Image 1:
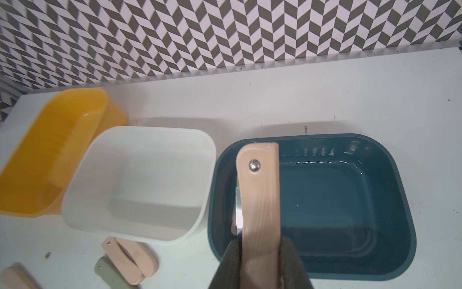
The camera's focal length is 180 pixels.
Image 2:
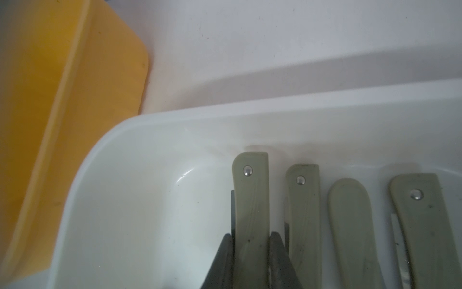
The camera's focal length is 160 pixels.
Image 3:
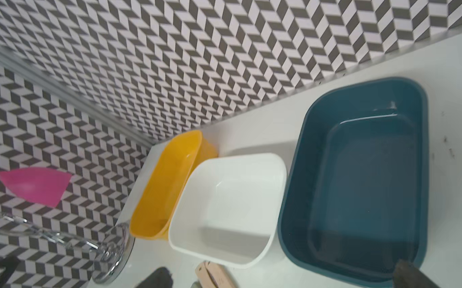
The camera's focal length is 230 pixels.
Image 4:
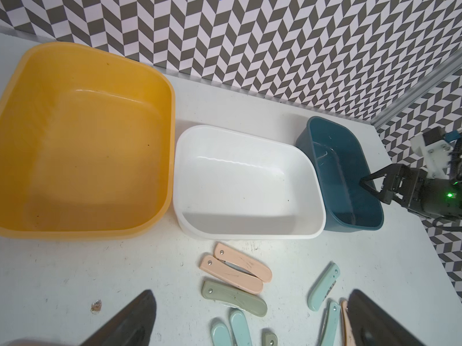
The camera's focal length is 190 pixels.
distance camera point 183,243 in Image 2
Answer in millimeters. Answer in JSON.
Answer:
{"answer_mm": 127}
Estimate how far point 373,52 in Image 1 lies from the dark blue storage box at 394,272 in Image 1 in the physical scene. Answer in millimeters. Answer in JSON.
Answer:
{"answer_mm": 407}
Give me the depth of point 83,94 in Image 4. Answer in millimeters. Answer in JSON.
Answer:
{"answer_mm": 326}
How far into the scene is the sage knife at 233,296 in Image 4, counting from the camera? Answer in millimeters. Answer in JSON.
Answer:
{"answer_mm": 266}
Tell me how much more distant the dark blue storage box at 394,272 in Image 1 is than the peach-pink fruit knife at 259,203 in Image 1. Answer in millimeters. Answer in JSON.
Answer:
{"answer_mm": 95}
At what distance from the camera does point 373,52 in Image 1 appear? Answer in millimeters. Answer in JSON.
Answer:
{"answer_mm": 383}
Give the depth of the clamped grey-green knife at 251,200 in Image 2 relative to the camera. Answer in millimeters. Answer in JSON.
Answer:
{"answer_mm": 90}
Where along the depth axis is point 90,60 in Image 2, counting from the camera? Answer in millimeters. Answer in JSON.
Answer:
{"answer_mm": 127}
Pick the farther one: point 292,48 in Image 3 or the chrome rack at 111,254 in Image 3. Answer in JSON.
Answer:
{"answer": "chrome rack at 111,254 in Image 3"}
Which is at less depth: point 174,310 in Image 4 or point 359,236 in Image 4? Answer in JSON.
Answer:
{"answer": "point 174,310 in Image 4"}
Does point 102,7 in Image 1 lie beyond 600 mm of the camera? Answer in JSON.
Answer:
{"answer": false}
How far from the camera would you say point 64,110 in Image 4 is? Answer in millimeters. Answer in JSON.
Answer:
{"answer_mm": 305}
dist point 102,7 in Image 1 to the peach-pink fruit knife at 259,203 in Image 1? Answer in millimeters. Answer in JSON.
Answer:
{"answer_mm": 480}
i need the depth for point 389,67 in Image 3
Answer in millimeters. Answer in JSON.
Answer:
{"answer_mm": 351}
